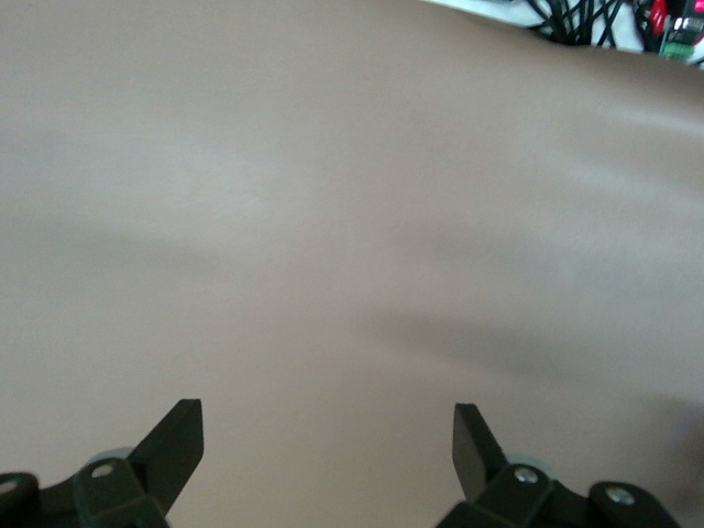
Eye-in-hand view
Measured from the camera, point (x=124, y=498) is 9.1 cm away.
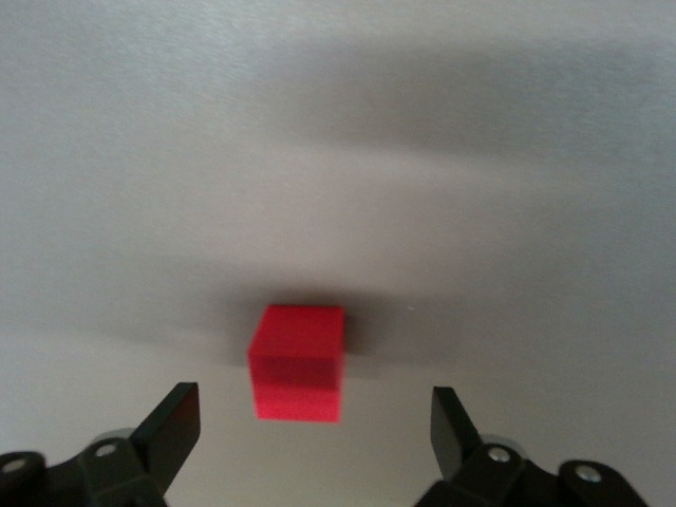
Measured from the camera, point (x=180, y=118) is 14.9 cm away.
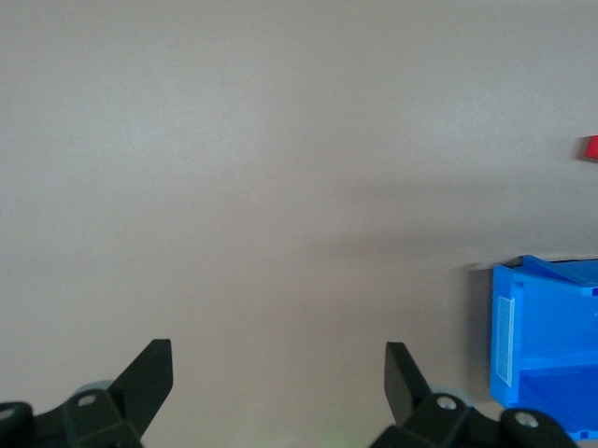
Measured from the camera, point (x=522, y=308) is 64.3 cm away.
